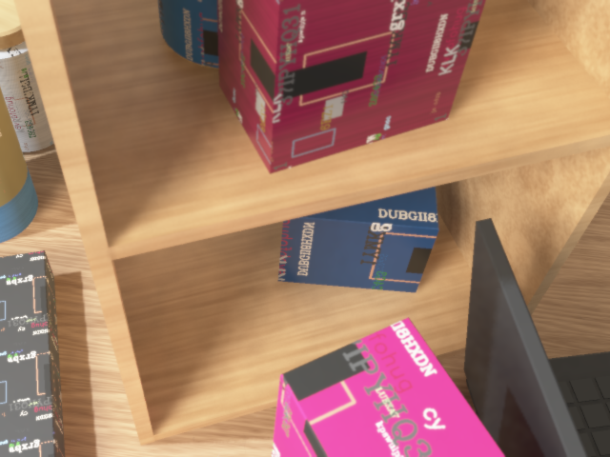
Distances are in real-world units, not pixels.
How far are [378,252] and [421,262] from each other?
0.033 meters

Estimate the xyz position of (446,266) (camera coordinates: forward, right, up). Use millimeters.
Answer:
(585, 111, -30)

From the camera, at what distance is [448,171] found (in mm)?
354

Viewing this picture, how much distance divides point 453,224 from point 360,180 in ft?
0.879

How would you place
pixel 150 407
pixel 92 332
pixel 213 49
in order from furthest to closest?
pixel 92 332 → pixel 150 407 → pixel 213 49

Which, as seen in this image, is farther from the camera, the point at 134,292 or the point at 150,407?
the point at 134,292

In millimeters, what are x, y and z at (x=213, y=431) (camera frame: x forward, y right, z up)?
(499, -62, -139)

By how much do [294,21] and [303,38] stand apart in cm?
1.1

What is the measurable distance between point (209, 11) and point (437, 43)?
0.359 ft

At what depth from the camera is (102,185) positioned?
0.333 meters

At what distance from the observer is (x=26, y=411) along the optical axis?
459 mm

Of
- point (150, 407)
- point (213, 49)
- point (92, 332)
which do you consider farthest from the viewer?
point (92, 332)

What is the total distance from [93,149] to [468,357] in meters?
0.290

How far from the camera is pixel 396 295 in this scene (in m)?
0.565

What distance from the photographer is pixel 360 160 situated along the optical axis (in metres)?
0.354

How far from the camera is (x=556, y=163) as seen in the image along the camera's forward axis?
44.9 centimetres

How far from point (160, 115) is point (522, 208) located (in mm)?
256

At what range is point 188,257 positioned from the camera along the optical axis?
0.572m

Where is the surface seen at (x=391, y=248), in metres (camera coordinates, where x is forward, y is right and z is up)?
(0.523, 0.061, -0.014)

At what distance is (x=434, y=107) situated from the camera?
36.0 centimetres

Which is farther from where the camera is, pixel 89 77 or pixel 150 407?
pixel 150 407

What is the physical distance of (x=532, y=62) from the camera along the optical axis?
406 millimetres
